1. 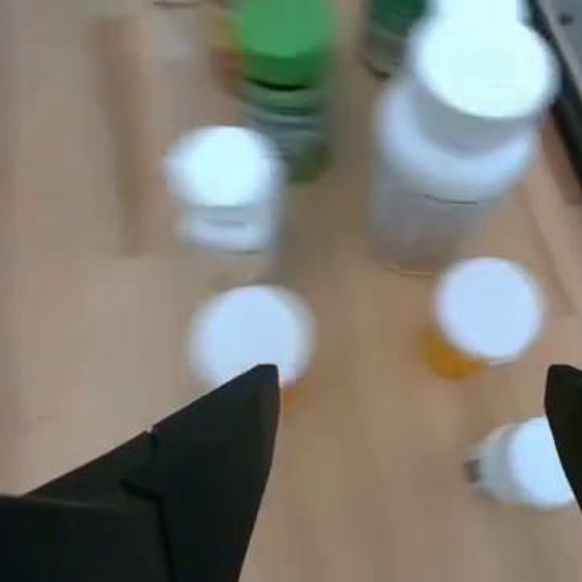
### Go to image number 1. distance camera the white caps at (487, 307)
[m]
0.218 m.

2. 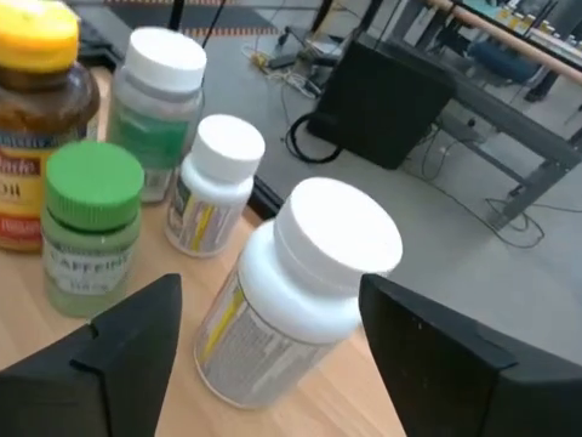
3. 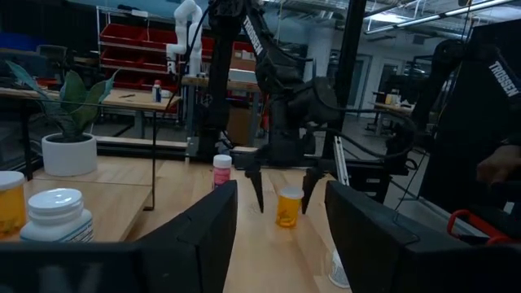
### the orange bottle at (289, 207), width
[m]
0.038 m.

